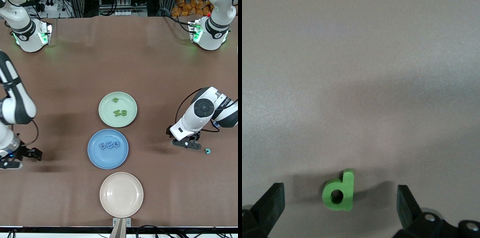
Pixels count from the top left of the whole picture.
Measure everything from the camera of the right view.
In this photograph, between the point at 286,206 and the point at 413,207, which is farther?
the point at 286,206

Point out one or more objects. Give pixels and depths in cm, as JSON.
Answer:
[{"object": "green letter", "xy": [340, 191], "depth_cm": 15.8}]

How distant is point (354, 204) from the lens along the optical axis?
0.523ft

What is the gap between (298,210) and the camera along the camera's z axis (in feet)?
0.517

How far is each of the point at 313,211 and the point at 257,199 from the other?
4.8 cm

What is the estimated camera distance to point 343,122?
153mm

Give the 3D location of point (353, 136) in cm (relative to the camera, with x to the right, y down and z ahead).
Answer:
(-0.6, 1.4, 15.4)

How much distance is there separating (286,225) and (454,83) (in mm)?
181

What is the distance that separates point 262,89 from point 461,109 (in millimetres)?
158

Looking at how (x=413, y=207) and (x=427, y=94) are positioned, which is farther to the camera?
(x=427, y=94)

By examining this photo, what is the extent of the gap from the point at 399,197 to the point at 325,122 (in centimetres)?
8.0

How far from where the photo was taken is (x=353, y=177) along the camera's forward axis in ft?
0.515

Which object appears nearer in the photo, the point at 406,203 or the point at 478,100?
the point at 406,203

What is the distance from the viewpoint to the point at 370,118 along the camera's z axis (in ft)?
0.502

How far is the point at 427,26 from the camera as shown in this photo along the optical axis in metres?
0.148

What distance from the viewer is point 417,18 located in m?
0.147

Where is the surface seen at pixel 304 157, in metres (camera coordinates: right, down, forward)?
(-0.046, 0.032, 0.154)

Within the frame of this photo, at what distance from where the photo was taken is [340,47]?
0.147 metres
